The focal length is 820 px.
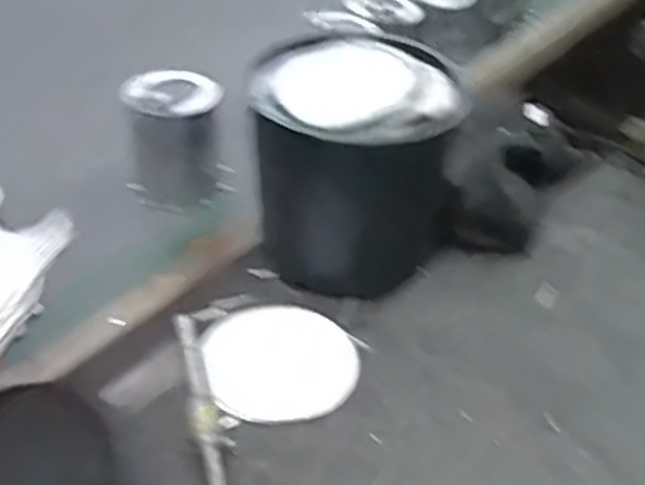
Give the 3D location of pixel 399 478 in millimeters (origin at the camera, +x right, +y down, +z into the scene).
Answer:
(55, 168, 586)

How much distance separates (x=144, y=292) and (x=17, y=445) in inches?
8.42

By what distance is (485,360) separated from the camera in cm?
67.8

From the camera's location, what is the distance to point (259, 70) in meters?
0.705

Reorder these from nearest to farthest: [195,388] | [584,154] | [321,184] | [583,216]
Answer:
[195,388] → [321,184] → [583,216] → [584,154]

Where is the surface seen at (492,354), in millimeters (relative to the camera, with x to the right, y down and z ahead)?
(142, 94, 683)

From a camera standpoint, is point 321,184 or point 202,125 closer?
point 321,184

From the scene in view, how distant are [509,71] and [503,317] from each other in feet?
1.531

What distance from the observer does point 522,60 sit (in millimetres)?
1108

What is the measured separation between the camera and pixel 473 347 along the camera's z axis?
0.688 m

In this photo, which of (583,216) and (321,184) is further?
(583,216)

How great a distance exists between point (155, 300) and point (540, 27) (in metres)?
0.756

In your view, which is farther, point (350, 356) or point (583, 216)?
point (583, 216)

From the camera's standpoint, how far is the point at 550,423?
63.3 centimetres

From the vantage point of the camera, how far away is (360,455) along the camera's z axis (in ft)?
1.979

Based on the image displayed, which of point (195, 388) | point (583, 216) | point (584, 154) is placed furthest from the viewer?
point (584, 154)

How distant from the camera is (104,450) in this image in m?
0.581

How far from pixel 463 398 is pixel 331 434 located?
110 millimetres

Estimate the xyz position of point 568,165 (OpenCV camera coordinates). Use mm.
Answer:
(270, -84, 889)

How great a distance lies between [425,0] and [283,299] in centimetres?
53.2

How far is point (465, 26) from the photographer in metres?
1.159

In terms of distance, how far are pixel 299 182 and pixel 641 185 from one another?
416 mm

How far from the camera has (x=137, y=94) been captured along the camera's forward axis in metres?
0.790
